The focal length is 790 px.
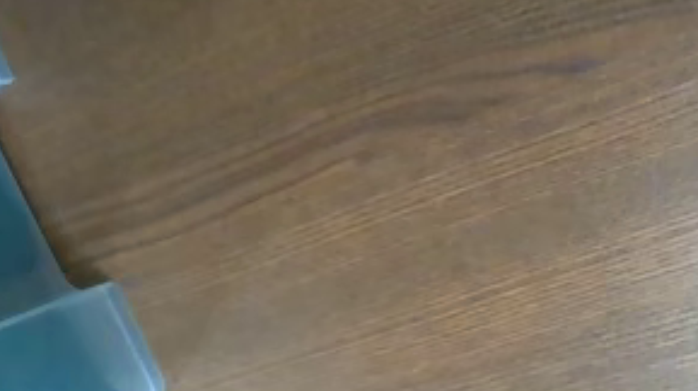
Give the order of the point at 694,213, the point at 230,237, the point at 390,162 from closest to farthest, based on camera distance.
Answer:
the point at 694,213, the point at 390,162, the point at 230,237

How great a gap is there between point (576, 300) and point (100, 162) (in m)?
0.222

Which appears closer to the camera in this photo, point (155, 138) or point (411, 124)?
point (411, 124)

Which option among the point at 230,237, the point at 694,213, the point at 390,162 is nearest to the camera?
the point at 694,213

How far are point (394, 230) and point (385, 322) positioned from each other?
42 millimetres

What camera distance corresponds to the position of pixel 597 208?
1.026ft

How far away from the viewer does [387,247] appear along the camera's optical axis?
1.116ft

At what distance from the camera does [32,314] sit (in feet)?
1.102

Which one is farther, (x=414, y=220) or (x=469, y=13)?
(x=414, y=220)

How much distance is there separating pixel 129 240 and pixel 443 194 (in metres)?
0.150

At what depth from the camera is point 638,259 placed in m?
0.312

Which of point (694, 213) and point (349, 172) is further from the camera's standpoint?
point (349, 172)

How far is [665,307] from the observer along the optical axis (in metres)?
0.313

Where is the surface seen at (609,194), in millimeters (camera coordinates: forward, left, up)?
(310, -106, 1)

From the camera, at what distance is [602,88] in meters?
0.303

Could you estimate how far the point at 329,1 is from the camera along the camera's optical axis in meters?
0.326

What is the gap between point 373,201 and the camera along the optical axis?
338 mm

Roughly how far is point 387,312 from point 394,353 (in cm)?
1.9

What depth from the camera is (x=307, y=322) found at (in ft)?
1.173

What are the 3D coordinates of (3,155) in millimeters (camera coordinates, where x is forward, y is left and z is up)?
(380, 161, 19)

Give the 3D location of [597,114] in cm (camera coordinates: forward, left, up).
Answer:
(30.5, -10.0, 3.2)

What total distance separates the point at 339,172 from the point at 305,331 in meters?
0.076

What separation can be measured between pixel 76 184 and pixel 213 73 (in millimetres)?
88
